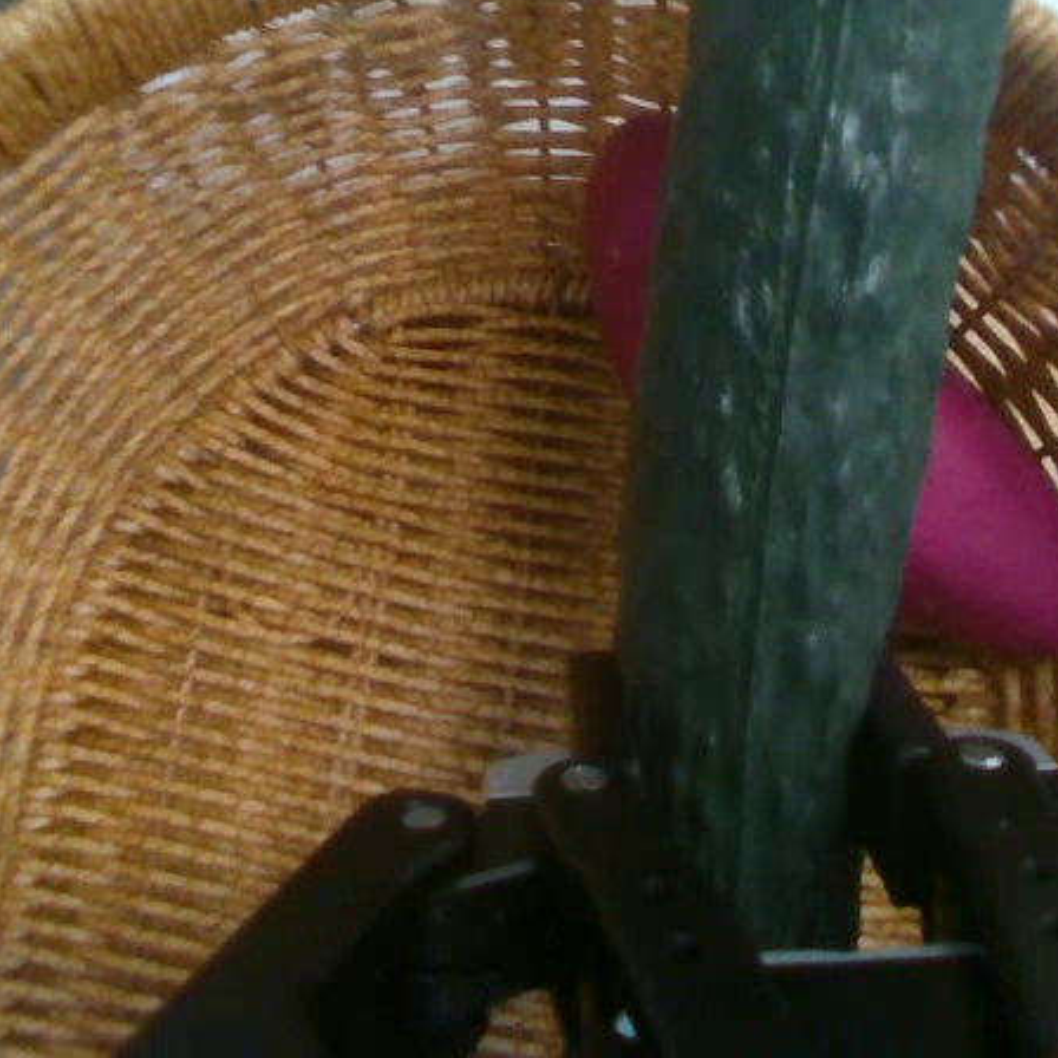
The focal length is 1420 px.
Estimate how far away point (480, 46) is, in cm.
25.6
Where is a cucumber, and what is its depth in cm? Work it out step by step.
Position in the image: (844, 41)
Edges: (639, 393), (928, 441)
Apparent span = √((928 − 639)² + (441 − 393)²) = 293 px
Real span ≈ 3.0 cm
Depth = focal length × real span ÷ apparent span = 1420 × 3.0 ÷ 293 = 14.5 cm
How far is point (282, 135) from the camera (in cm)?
26.5
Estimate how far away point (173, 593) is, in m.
0.285
